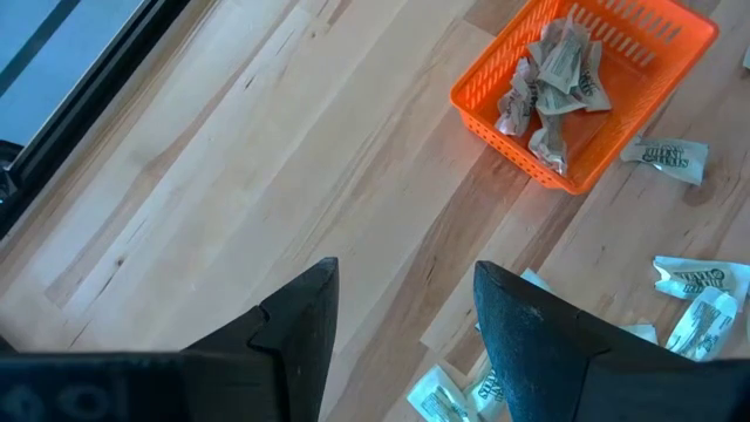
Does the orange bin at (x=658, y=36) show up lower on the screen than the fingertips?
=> No.
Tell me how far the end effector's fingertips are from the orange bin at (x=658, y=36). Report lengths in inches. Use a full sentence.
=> The gap between the jaw tips and the orange bin at (x=658, y=36) is about 11.9 in.
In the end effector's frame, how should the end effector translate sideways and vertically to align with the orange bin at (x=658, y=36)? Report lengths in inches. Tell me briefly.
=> It's 7.8 in right and 3.3 in up.
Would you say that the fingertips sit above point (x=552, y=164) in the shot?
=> No.
